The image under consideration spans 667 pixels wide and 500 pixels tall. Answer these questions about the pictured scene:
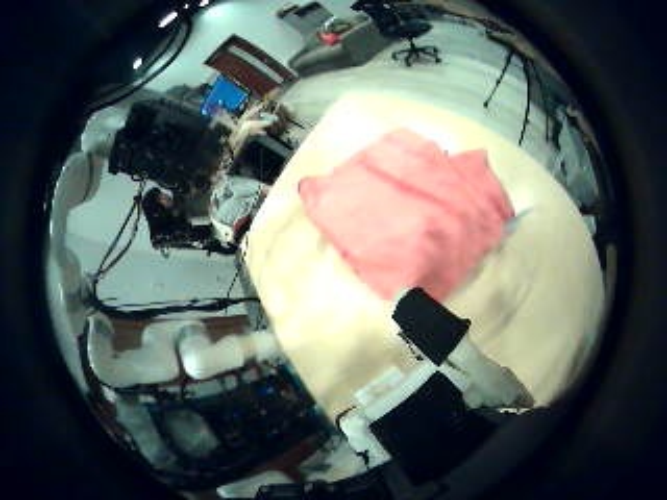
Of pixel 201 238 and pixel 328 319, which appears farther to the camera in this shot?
pixel 328 319

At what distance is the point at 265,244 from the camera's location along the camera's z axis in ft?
1.713

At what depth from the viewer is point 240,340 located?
35.7 cm

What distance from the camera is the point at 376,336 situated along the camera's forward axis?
0.875ft

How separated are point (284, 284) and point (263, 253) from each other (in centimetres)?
15.9

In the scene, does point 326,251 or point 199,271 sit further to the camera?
point 199,271

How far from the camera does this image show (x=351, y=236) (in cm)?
24.3

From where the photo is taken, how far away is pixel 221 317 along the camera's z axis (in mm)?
1366

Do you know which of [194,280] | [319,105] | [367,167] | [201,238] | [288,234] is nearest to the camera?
[201,238]

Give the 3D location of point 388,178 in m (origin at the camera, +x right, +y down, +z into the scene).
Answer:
(0.095, -0.107, 0.228)

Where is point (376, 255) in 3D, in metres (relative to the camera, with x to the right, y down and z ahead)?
(0.069, 0.014, 0.224)

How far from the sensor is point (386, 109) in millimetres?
320

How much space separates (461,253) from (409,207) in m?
0.093

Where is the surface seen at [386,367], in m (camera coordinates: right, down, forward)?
(0.110, 0.233, 0.241)

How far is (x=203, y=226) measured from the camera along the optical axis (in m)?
0.172

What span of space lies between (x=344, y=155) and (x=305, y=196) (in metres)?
0.193

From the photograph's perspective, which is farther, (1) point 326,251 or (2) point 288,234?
(2) point 288,234

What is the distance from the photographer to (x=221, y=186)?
1.068m

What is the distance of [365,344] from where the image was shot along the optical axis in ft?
0.901

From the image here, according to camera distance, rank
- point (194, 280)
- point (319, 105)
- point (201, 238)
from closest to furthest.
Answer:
point (201, 238), point (194, 280), point (319, 105)

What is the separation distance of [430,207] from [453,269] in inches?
3.46

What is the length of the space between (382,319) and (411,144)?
0.306 meters

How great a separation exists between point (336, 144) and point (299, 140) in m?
1.856
